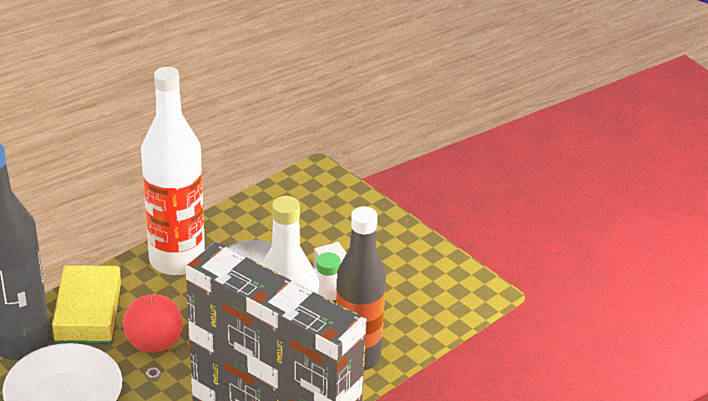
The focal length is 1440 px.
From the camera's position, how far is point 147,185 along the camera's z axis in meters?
1.866

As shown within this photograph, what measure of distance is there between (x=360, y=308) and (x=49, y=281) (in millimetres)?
1438

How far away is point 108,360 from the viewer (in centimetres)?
178.8

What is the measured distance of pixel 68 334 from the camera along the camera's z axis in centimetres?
182.4

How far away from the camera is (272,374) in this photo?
1532 millimetres

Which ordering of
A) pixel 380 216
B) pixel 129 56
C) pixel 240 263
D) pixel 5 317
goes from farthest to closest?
pixel 129 56, pixel 380 216, pixel 5 317, pixel 240 263

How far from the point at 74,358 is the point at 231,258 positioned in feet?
1.209

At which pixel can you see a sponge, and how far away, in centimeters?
[87,305], 184.1 centimeters

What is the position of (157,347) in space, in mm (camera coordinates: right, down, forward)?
(-245, 183, 1799)

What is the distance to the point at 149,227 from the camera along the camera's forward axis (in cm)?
191.2

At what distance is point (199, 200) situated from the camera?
6.218 feet

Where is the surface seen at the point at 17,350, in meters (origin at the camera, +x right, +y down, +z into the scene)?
(-0.419, 0.187, 1.801)

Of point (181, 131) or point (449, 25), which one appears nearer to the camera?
point (181, 131)

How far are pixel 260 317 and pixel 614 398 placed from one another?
1.757 feet

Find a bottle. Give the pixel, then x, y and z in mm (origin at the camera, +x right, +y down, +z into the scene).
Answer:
(364,281), at (12, 97, 1726)

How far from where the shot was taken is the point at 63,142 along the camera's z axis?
340.8 cm

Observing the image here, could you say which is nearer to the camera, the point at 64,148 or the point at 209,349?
the point at 209,349

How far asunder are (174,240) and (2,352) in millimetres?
265

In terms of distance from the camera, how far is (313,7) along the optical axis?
391.3 cm
